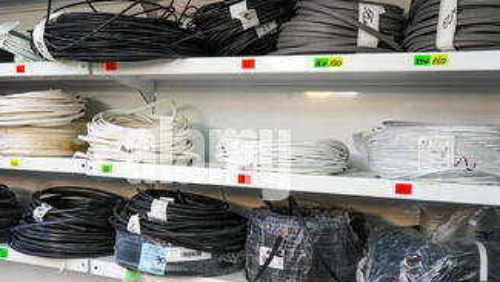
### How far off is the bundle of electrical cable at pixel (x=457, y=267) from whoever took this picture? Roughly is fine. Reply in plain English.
From where the picture was taken, the bundle of electrical cable at pixel (x=457, y=267) is about 130 centimeters away.

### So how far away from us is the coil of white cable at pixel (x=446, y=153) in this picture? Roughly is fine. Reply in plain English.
The coil of white cable at pixel (x=446, y=153) is at a depth of 131 centimeters.

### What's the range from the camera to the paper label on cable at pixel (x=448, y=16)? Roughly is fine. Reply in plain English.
From the viewpoint of this photo, the paper label on cable at pixel (x=448, y=16) is 130 centimeters away.

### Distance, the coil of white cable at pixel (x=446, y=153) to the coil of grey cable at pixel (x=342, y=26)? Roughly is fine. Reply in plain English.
The actual distance between the coil of white cable at pixel (x=446, y=153) and the coil of grey cable at pixel (x=342, y=26) is close to 35 centimeters.

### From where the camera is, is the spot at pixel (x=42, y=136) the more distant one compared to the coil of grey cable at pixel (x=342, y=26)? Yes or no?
Yes

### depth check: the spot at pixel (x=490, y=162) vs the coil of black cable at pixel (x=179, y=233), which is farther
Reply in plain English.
Of the two, the spot at pixel (x=490, y=162) and the coil of black cable at pixel (x=179, y=233), the farther is the coil of black cable at pixel (x=179, y=233).

